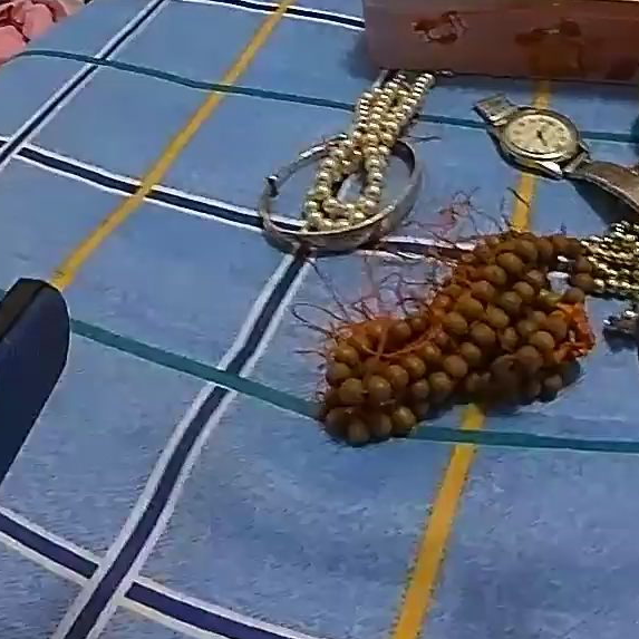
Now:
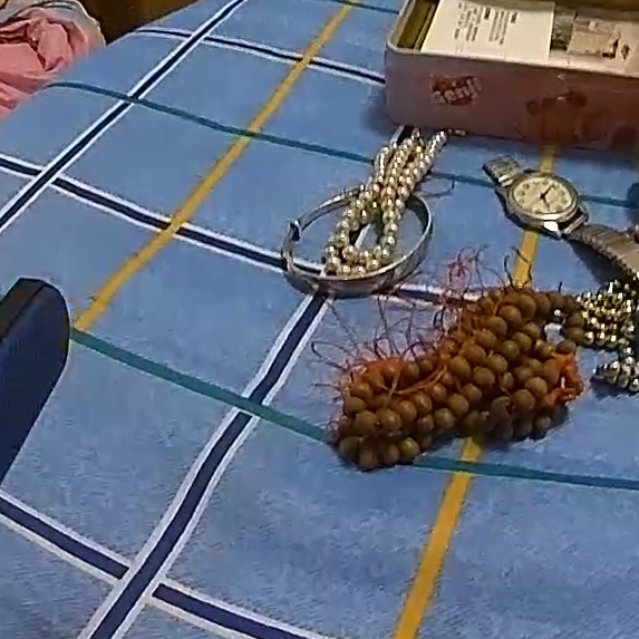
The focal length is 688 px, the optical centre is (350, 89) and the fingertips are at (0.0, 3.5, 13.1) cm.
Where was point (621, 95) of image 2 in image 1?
[618, 23]
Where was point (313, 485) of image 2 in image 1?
[298, 465]
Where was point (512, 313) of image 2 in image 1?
[511, 262]
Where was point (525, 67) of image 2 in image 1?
out of view
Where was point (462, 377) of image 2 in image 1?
[458, 335]
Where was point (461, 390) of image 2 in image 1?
[458, 351]
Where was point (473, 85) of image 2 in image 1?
[458, 20]
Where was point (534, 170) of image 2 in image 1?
[529, 107]
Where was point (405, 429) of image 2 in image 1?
[397, 398]
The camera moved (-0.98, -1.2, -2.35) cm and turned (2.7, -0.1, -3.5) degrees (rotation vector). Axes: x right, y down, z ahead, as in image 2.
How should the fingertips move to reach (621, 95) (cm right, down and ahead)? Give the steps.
Same point in image 1: (618, 23)
Lens distortion: too large to triangulate
Depth: about 32.7 cm
Right of the camera: about 13.6 cm
Down from the camera: about 0.3 cm
Offset = (right, down, depth) - fingertips = (13.6, 0.3, 32.7) - (0.0, 3.5, 13.1) = (13.6, -3.2, 19.6) cm
Between the fingers? no
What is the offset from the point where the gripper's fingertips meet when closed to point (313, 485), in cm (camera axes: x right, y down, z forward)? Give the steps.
Same point in image 1: (298, 465)
Lens distortion: too large to triangulate
Depth: about 19.5 cm
Right of the camera: about -1.2 cm
Down from the camera: about 12.7 cm
Offset = (right, down, depth) - fingertips = (-1.2, 12.7, 19.5) - (0.0, 3.5, 13.1) = (-1.2, 9.2, 6.4) cm
Between the fingers? no
